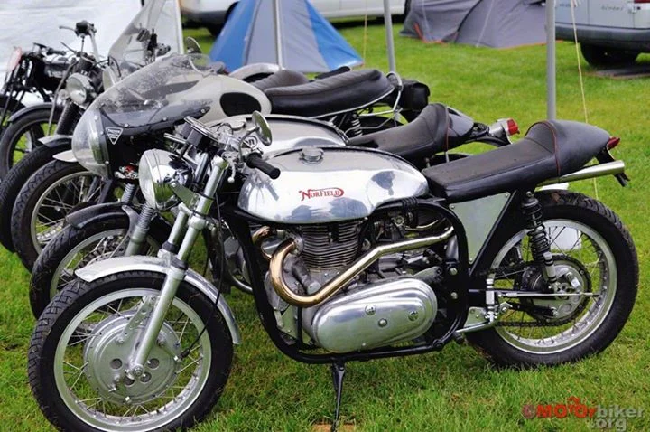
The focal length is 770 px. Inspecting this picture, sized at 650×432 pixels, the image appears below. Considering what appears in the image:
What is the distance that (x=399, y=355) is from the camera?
2961 mm

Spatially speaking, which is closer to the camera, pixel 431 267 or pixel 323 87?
pixel 431 267

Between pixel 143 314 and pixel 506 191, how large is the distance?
141 cm

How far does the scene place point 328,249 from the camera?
9.14ft

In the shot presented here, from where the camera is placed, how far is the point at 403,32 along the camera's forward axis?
12727 mm

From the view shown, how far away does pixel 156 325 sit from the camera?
2.65 meters

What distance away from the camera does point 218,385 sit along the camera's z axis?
2854 millimetres

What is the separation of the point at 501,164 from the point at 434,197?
0.96 ft

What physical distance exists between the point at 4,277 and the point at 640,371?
348cm

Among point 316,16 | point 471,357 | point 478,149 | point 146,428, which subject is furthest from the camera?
point 316,16

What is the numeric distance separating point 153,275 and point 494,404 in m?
1.39

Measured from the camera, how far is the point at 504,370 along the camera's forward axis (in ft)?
10.4

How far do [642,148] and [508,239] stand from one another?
362cm

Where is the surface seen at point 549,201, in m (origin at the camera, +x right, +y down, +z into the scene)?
(0.88, -0.06, 3.02)

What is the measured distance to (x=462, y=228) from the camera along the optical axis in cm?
290

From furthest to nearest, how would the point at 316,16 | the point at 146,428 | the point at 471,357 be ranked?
the point at 316,16, the point at 471,357, the point at 146,428

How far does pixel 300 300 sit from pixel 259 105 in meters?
1.46

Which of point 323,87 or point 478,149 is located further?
point 478,149

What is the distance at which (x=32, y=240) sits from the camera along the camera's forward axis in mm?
4188

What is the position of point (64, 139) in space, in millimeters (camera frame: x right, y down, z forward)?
(-1464, -429, 4316)

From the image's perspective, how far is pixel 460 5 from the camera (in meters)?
11.5

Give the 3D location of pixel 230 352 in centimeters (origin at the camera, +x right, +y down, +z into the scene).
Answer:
(-35, 50, 282)

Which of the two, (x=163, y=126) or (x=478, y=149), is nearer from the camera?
(x=163, y=126)
